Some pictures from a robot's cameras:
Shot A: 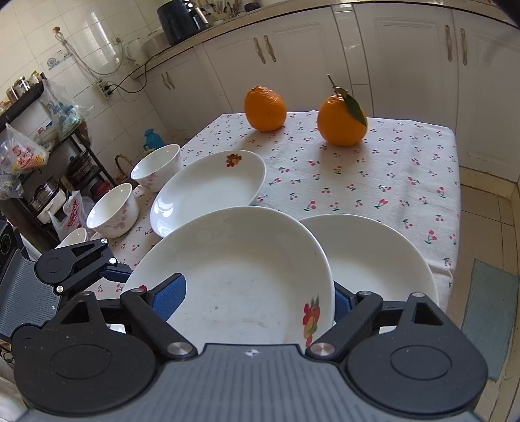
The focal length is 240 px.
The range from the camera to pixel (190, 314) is 17.0 centimetres.
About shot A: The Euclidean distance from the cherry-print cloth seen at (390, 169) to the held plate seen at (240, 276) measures 25.3 centimetres.
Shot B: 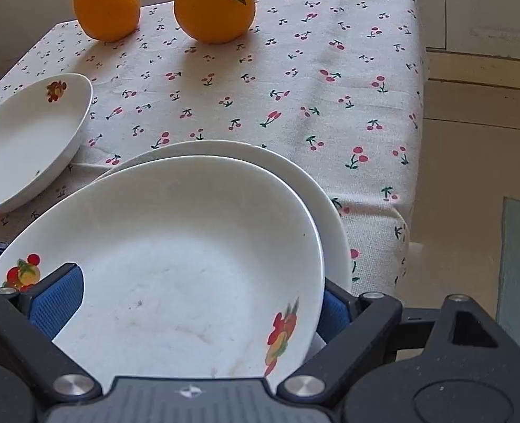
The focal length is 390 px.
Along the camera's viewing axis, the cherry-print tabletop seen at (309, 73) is 29.5 centimetres out.
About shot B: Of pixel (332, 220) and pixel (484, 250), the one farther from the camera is pixel (484, 250).
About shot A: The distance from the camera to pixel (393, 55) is 62.6 centimetres.
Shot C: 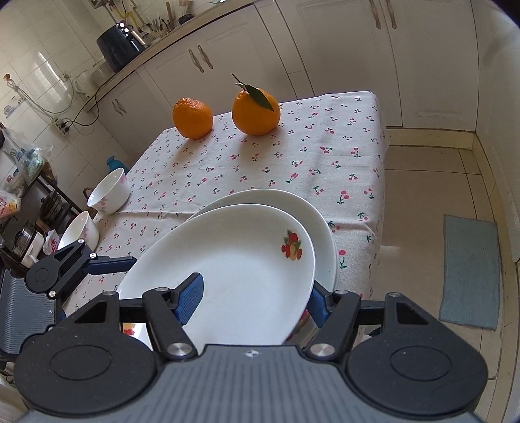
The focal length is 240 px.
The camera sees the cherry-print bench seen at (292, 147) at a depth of 33.7 centimetres.
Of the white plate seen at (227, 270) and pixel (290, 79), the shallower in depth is the white plate seen at (227, 270).
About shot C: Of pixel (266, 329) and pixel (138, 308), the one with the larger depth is pixel (266, 329).
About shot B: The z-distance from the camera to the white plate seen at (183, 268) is 16.9 centimetres.
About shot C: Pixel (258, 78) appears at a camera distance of 96.7 centimetres.
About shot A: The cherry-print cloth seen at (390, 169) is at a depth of 28.6 centimetres.
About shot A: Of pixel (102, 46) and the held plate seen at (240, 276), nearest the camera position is the held plate seen at (240, 276).
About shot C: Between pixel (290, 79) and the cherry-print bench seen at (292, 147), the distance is 78.3 centimetres.
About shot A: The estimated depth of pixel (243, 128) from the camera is 51.1 centimetres.
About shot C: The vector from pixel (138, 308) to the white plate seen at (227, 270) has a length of 9.9 centimetres.
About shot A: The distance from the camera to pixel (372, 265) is 19.9 centimetres.
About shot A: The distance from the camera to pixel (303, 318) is 12.6 centimetres.
